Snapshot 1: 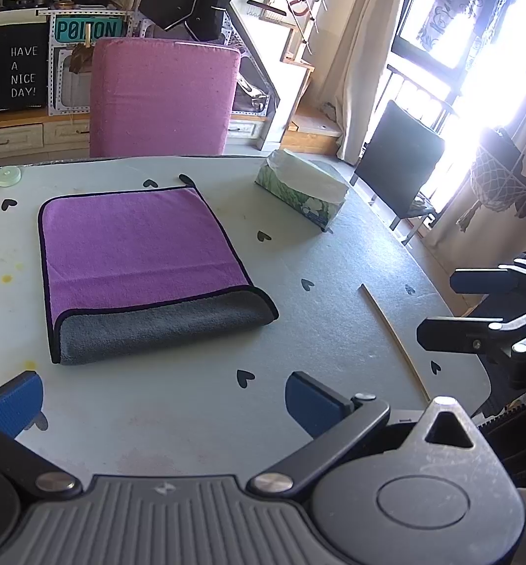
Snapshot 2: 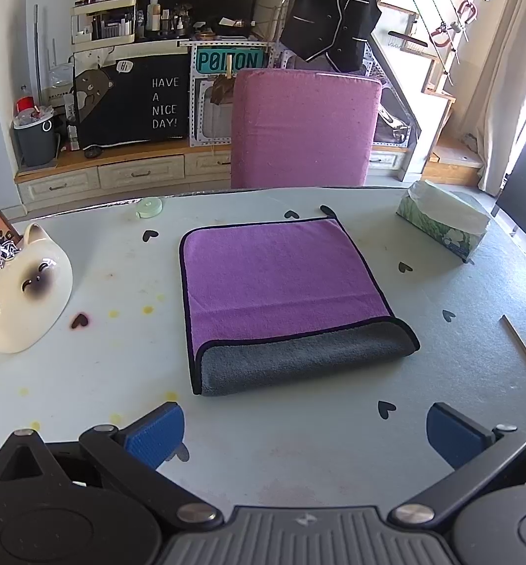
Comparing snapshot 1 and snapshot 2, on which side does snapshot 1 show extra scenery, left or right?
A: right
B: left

A

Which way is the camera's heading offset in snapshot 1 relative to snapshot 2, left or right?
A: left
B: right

B

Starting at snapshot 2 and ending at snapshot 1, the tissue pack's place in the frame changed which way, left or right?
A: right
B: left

B

